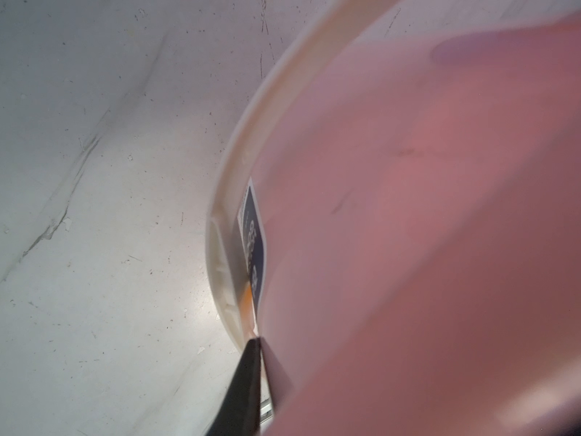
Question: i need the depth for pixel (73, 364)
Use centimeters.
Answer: 23.2

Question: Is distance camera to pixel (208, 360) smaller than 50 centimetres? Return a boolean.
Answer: True

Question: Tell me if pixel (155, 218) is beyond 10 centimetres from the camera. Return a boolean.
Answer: True

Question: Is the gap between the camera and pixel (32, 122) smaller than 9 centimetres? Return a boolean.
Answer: False

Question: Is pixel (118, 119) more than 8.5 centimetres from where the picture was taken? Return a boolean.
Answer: True

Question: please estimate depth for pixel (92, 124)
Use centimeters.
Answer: 20.1

